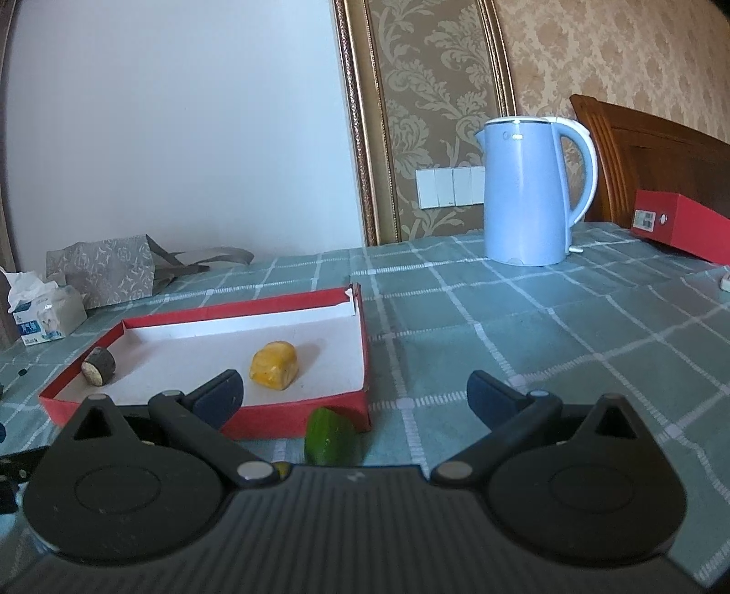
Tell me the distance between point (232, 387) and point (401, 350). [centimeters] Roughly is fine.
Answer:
Roughly 22cm.
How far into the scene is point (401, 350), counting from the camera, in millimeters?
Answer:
About 314mm from the camera.
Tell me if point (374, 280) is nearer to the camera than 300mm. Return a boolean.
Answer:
False
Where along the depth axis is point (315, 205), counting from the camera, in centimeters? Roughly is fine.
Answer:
It's about 83cm away.
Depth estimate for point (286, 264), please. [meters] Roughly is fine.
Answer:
Point (286, 264) sits about 0.64m away.
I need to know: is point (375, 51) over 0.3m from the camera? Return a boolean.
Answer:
True
